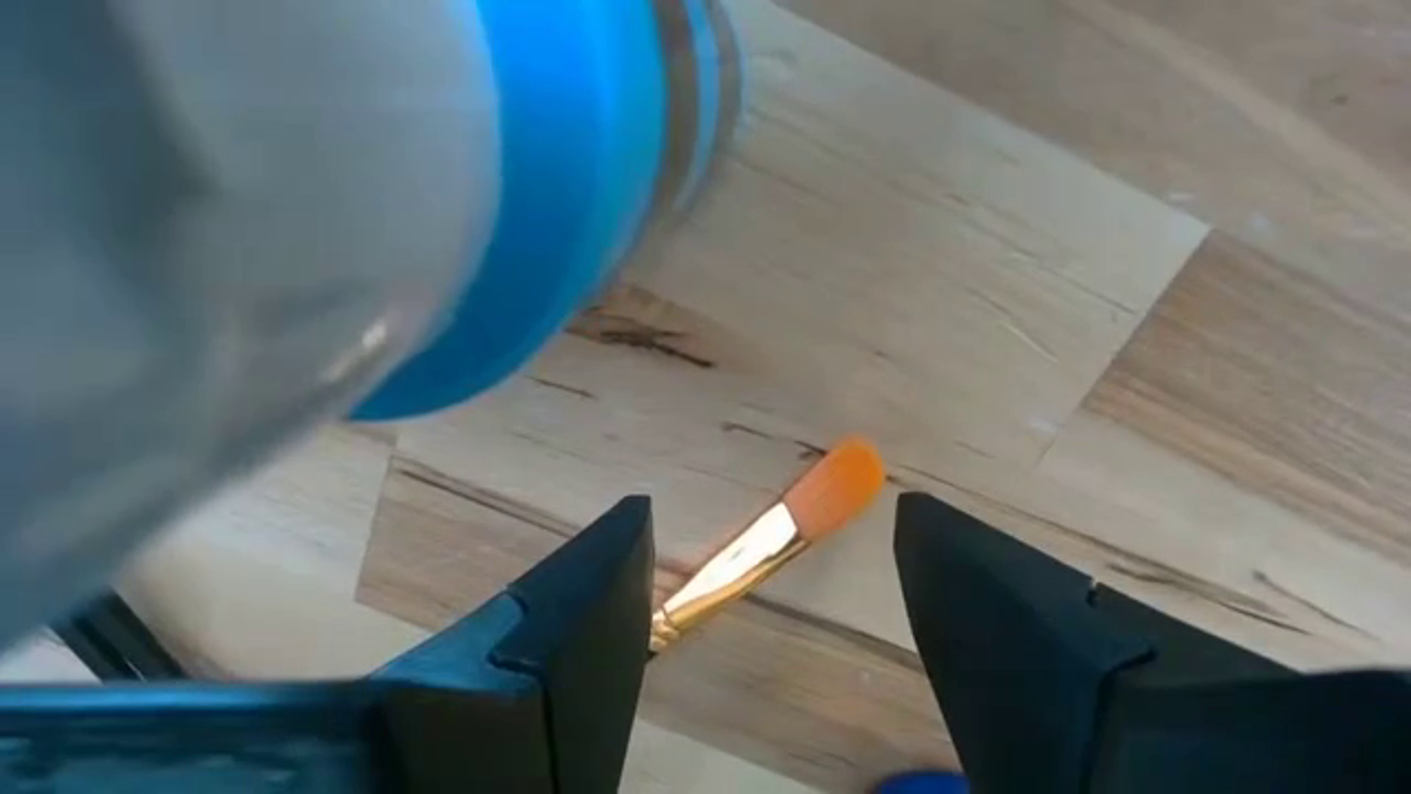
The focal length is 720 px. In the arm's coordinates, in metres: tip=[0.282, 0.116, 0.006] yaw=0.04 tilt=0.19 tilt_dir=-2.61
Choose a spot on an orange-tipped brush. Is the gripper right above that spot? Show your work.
Orange-tipped brush: at (799, 512)
Where the gripper would land: (795, 469)
Offset right in the image: about 0.001 m
Offset up in the image: about -0.008 m
Image right, in the arm's axes = (cos(yaw), sin(yaw)) = (cos(0.04), sin(0.04)) = (0.999, 0.040)
Image up, in the arm's axes = (-sin(yaw), cos(yaw)) = (-0.040, 0.999)
Move = offset right * image right + offset up * image up = 0.001 * (0.999, 0.040) + (-0.008) * (-0.040, 0.999) = (0.001, -0.008) m
Target = tip + move = (0.282, 0.116) + (0.001, -0.008) = (0.283, 0.108) m
Distance to move = sqrt(0.001^2 + (-0.008)^2) = 0.008 m
Lined up (within 0.02 m)? 0.008 < 0.02, so yes
